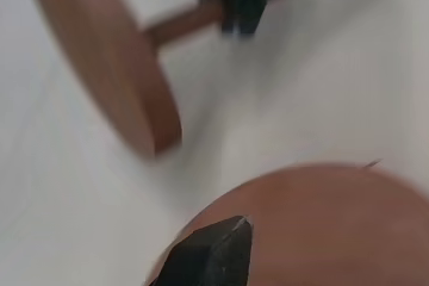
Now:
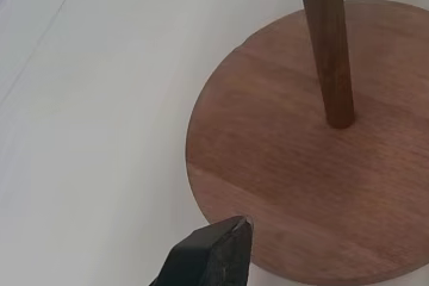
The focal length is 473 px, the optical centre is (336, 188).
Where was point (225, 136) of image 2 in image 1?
out of view
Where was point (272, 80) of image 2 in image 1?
hidden
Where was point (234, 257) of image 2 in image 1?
on the gripper
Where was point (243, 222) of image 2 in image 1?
on the gripper
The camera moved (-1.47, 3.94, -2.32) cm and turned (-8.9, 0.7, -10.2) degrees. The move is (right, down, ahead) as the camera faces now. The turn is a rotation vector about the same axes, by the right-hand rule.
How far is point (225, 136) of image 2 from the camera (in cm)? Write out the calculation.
Match in image 1: out of view, so can't triangulate
Depth ~ 20.8 cm
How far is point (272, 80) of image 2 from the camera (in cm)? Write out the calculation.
Match in image 1: hidden, so can't triangulate
Depth ~ 21.8 cm
